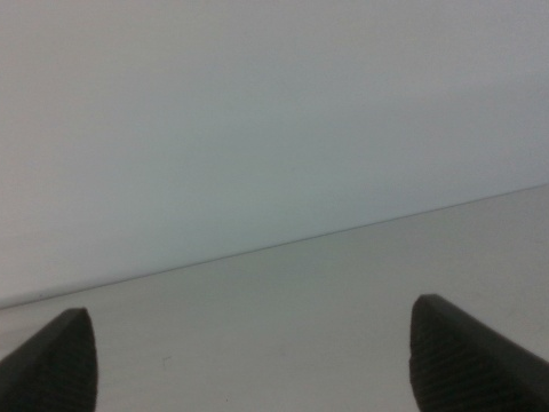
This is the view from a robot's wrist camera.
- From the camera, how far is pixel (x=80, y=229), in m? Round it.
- I'd say 0.57 meters.
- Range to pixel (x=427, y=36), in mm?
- Roughly 608 millimeters from the viewpoint.
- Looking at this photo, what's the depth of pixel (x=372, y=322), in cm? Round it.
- Depth: 58 centimeters.
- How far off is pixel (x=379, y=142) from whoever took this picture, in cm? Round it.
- Its depth is about 65 centimeters.
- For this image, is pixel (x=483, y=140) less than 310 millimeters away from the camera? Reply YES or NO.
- NO
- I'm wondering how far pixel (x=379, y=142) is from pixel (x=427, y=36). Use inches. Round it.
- The distance is about 5 inches.
